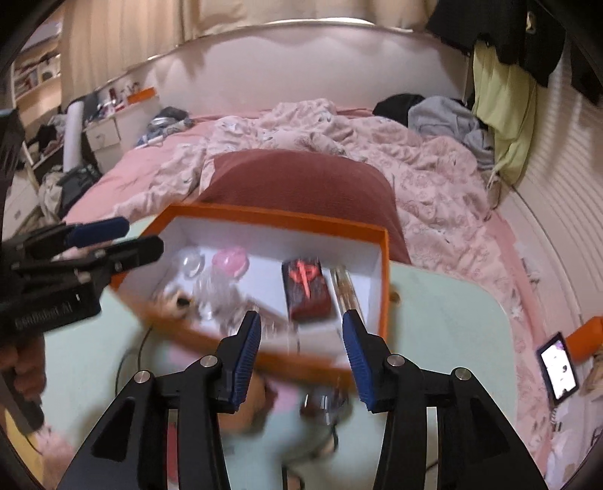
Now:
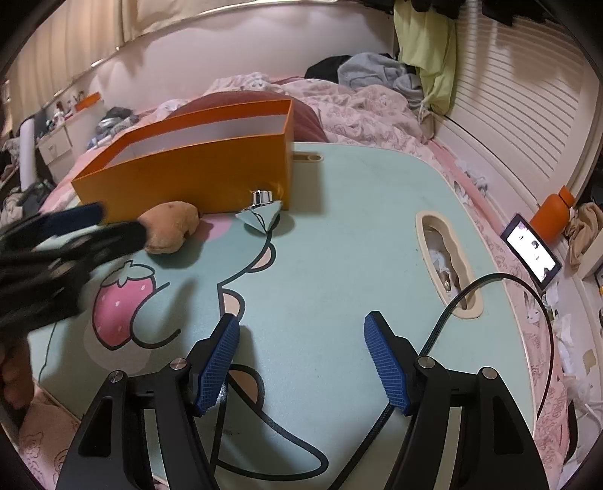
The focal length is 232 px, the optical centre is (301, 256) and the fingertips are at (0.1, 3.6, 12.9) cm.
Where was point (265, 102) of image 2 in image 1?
[355, 226]
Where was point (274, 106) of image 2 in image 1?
[365, 233]
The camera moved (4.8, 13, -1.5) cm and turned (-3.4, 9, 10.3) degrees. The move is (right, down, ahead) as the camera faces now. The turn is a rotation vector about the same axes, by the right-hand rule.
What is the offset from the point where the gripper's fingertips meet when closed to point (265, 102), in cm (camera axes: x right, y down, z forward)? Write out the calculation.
In image 1: (355, 226)
Lens distortion: too large to triangulate
Depth ≈ 22.0 cm
Right of the camera ≈ -4.0 cm
Down from the camera ≈ -17.5 cm
From the fingertips = (right, down, depth) - fingertips = (-4.0, -17.5, 22.0) - (0.1, 3.6, 12.9) = (-4.1, -21.1, 9.1) cm
Would closing now pinch that exact spot? no
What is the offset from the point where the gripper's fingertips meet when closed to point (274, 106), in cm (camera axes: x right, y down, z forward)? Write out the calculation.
In image 1: (365, 233)
Lens distortion: too large to triangulate
Depth ≈ 22.5 cm
Right of the camera ≈ -3.0 cm
Down from the camera ≈ -17.1 cm
From the fingertips = (right, down, depth) - fingertips = (-3.0, -17.1, 22.5) - (0.1, 3.6, 12.9) = (-3.1, -20.7, 9.6) cm
Would closing now pinch that exact spot? no
